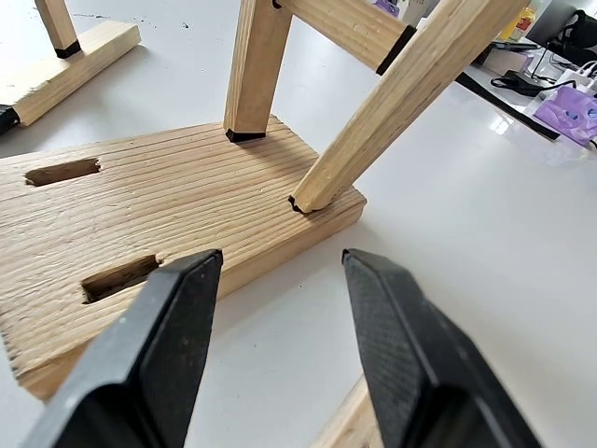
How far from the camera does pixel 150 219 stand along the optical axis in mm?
152

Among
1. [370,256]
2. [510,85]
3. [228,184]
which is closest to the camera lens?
[370,256]

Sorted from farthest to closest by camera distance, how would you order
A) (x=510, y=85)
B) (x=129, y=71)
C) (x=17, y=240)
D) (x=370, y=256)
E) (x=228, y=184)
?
(x=510, y=85) > (x=129, y=71) > (x=228, y=184) > (x=17, y=240) > (x=370, y=256)

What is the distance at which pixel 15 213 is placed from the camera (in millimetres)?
135

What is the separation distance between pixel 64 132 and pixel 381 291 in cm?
25.6

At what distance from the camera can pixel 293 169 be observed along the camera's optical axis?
8.21 inches

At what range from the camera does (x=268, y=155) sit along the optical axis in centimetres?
21.2

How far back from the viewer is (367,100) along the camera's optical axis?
14.0 centimetres

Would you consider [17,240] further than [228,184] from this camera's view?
No

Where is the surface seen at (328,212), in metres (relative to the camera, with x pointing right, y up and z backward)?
(0.024, 0.019, -0.190)

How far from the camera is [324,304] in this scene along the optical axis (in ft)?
0.57

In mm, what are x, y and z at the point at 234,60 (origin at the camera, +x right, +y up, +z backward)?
(-39, 119, -188)

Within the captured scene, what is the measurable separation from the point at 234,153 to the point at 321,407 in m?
0.17

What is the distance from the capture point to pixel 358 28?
0.14m

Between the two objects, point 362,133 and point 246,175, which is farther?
point 246,175

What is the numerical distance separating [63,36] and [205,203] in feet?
0.70

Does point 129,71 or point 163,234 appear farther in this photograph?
point 129,71

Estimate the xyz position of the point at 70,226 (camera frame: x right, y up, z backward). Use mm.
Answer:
(-109, 7, -138)

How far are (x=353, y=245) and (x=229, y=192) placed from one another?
0.318 feet

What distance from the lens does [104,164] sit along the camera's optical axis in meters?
0.17

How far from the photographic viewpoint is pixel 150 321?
0.06 meters

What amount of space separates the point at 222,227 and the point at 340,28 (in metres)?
0.12

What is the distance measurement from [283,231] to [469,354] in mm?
123
